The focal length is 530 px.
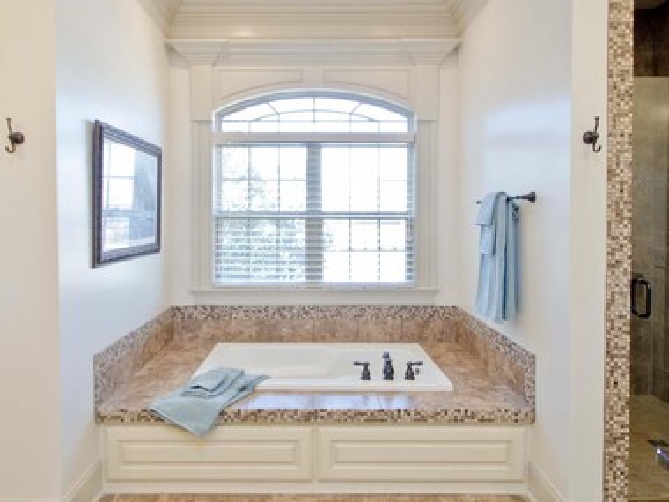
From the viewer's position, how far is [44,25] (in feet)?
6.57

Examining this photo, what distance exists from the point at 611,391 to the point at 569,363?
0.64 feet

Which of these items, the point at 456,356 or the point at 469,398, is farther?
the point at 456,356

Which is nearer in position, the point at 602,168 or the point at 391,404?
the point at 602,168

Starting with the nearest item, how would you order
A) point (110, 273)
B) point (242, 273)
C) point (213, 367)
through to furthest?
point (110, 273) → point (213, 367) → point (242, 273)

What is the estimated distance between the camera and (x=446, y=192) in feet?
12.3

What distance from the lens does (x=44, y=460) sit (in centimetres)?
217

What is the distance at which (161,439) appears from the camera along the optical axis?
2.56 metres

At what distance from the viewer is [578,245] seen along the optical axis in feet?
7.07

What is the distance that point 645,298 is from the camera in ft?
8.43

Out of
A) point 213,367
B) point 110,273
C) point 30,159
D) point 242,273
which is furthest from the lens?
point 242,273

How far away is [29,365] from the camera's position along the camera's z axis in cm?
212

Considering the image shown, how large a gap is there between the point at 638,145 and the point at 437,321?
177cm

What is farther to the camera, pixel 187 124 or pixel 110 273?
pixel 187 124

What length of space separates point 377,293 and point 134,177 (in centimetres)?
181

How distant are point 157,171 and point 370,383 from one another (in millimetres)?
1810

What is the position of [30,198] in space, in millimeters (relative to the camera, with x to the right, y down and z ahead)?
(-1213, -212, 2066)

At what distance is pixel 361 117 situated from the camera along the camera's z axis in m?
3.75

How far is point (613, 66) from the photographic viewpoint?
6.86 feet

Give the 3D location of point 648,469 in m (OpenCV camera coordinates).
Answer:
(1.36, 0.94, 2.47)

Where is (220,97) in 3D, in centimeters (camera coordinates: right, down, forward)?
(-79, -107, 361)

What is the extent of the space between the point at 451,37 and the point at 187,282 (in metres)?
2.48

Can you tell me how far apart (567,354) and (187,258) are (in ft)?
8.18
